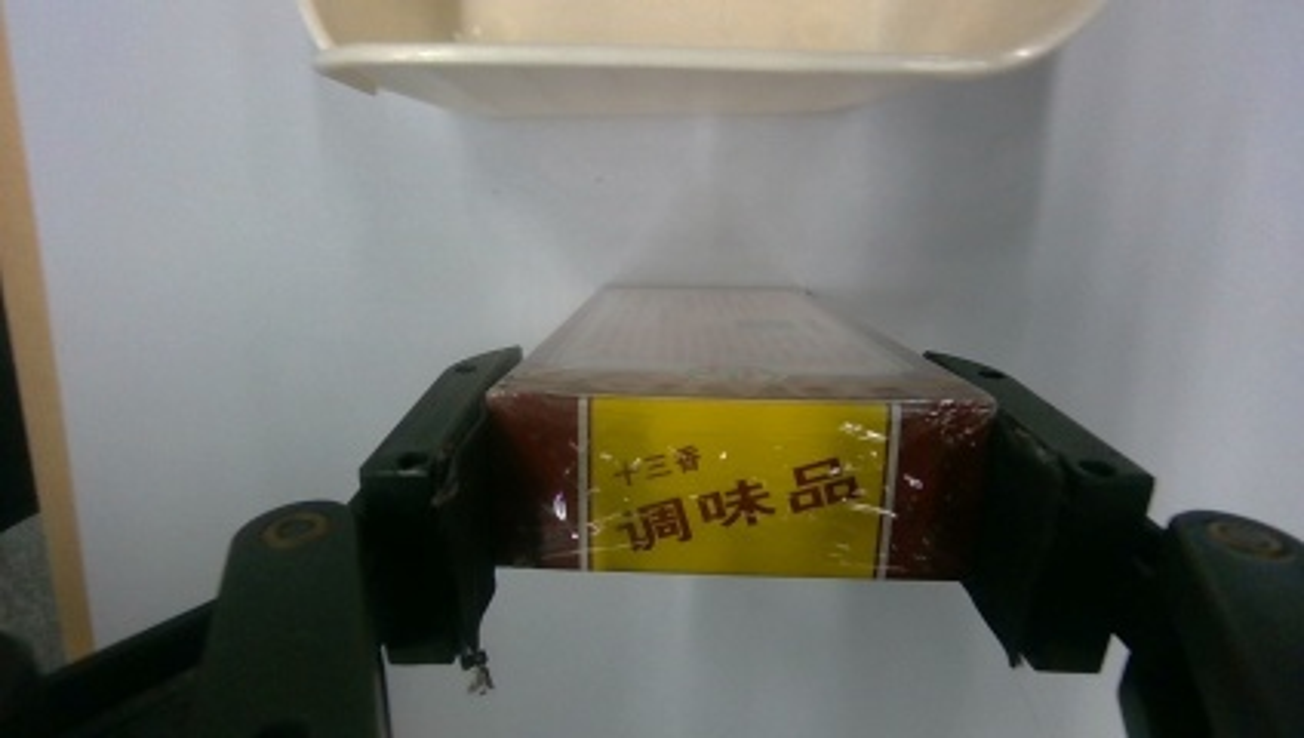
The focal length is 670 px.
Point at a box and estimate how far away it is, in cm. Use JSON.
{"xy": [730, 438], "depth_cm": 7.1}
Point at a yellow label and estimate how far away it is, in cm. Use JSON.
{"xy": [736, 484], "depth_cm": 7.2}
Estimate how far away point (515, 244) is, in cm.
19.9
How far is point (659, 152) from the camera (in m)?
0.191
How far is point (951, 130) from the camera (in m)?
0.186
